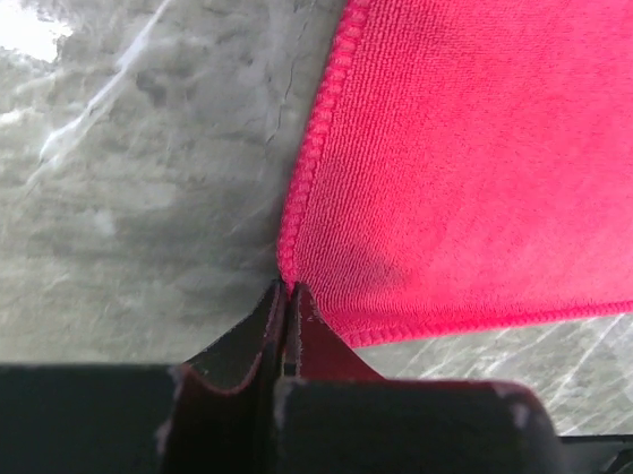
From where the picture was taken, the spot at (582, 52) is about 13 cm away.
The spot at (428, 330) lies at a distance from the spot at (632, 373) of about 20 cm.
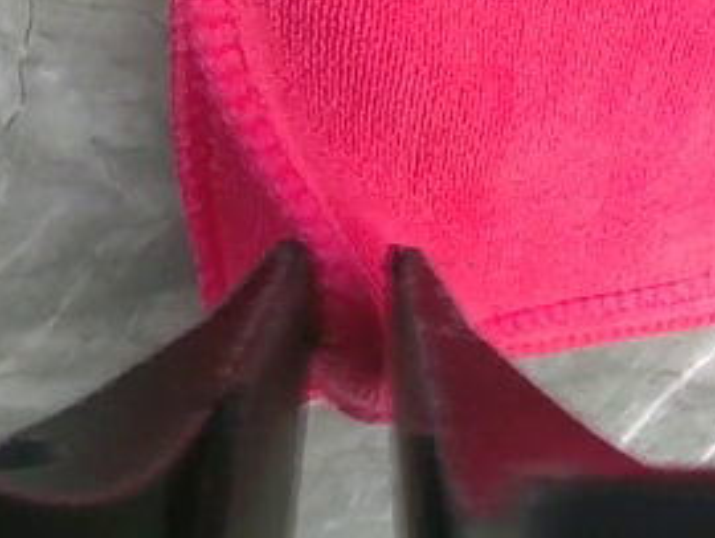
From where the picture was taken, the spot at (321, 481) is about 21 cm away.
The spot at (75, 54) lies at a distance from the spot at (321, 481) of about 10 cm.
